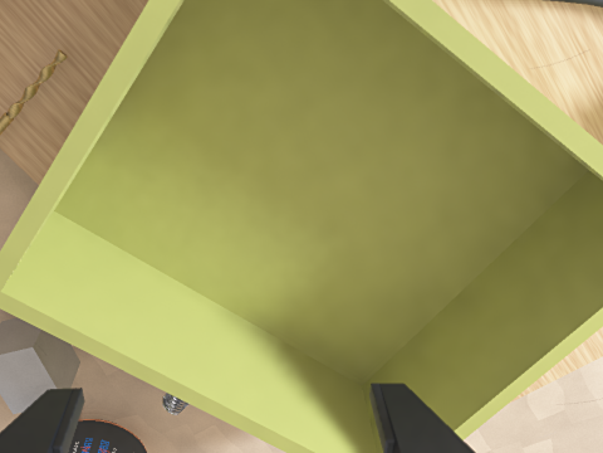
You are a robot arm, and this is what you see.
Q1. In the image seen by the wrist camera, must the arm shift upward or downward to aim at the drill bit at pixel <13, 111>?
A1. up

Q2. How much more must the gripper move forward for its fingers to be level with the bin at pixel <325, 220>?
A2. 5.4 in

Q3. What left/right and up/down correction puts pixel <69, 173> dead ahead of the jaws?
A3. left 2.2 in, up 1.5 in

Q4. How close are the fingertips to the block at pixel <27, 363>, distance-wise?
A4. 6.9 in

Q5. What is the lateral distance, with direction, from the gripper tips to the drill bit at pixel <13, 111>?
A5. left 3.9 in

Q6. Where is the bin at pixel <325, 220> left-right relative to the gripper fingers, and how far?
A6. right 1.8 in

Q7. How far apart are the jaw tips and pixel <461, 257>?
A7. 7.2 in

